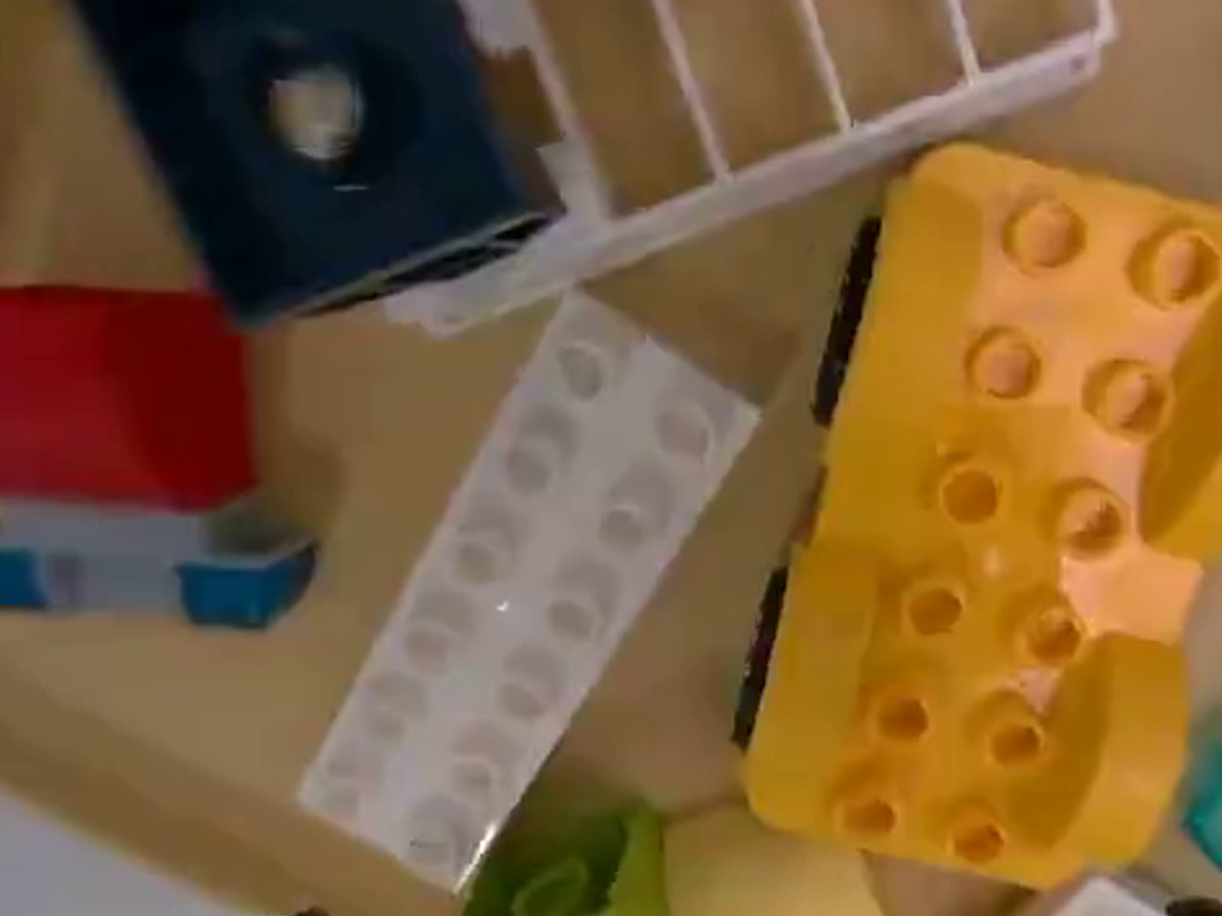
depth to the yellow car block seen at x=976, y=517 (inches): 5
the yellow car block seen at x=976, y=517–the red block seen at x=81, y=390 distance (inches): 5
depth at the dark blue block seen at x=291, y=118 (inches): 4
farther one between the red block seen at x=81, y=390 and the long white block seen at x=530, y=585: long white block
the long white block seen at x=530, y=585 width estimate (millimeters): 32
